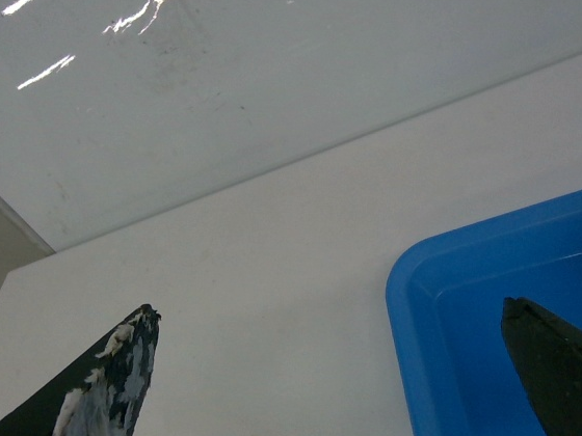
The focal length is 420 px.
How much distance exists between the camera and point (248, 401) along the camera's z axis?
0.936 feet

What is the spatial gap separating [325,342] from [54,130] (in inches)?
14.12

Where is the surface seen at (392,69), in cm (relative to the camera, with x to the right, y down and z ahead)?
(8.7, -12.9, 36.2)

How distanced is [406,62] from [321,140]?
10.4cm

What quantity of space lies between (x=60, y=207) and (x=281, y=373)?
14.58 inches

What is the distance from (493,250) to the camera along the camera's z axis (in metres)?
0.24

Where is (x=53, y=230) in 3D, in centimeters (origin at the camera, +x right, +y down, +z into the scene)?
(-30.4, 1.7, 53.9)

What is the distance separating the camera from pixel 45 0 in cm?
36.0

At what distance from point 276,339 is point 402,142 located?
0.630 feet

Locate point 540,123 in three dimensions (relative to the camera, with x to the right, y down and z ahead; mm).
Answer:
(182, -69, 303)

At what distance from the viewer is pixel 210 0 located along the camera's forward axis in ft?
1.13

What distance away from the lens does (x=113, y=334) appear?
0.08 m

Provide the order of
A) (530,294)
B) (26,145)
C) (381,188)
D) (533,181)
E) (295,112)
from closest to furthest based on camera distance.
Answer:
(530,294), (533,181), (381,188), (295,112), (26,145)

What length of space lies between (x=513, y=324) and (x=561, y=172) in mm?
221

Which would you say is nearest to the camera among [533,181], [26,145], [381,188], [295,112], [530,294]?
[530,294]

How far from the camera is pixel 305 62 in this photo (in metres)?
0.37

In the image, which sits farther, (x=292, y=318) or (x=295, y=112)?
(x=295, y=112)

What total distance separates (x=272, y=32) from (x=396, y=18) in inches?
4.00

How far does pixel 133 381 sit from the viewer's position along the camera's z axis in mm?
85

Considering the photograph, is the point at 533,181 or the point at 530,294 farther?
the point at 533,181

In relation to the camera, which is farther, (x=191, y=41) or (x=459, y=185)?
(x=191, y=41)

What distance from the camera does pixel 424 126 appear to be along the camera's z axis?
1.164 ft

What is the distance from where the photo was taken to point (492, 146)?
31.0cm
